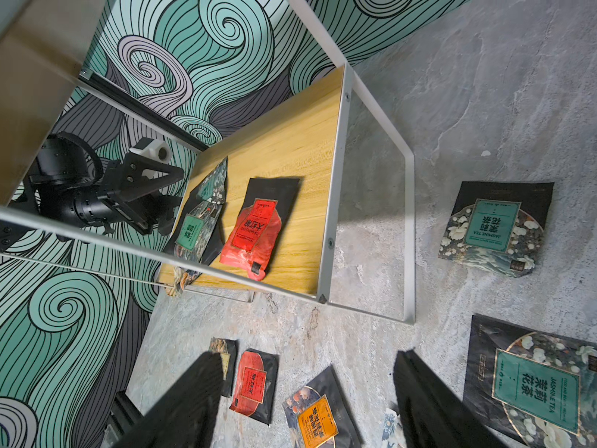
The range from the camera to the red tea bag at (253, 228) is twenty-three centimetres.
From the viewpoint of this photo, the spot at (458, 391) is twenty-three centimetres away.
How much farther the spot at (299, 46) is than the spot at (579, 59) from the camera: twenty-seven centimetres.
